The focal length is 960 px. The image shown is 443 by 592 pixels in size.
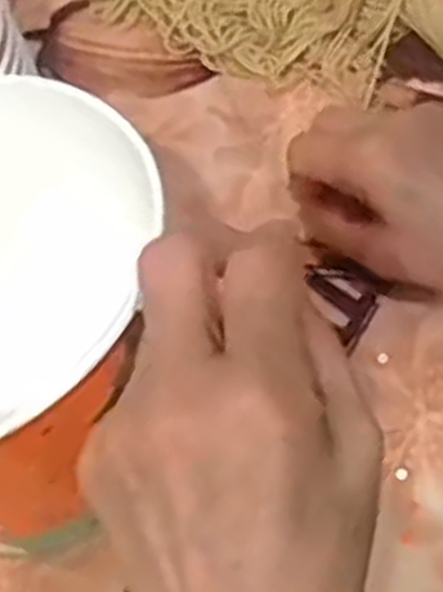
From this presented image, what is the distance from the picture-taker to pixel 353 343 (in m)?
0.444

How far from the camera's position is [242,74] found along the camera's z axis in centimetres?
54.3

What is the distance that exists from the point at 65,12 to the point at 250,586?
0.442 meters

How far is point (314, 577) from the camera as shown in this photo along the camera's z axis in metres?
0.264

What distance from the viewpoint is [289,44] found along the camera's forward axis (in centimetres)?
53.3

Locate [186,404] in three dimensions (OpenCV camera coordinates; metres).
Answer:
(-0.009, 0.028, 0.257)

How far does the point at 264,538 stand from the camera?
25.7 cm

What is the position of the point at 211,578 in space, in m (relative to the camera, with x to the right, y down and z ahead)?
(-0.002, 0.073, 0.260)

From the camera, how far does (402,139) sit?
15.70 inches

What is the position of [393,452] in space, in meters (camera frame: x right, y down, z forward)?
(0.075, 0.068, 0.417)

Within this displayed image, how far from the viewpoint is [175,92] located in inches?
21.75

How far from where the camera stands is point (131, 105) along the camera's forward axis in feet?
1.839

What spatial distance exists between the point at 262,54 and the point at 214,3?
1.56 inches

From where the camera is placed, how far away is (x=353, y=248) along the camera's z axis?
0.430 meters

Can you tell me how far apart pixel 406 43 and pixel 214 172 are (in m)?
0.133
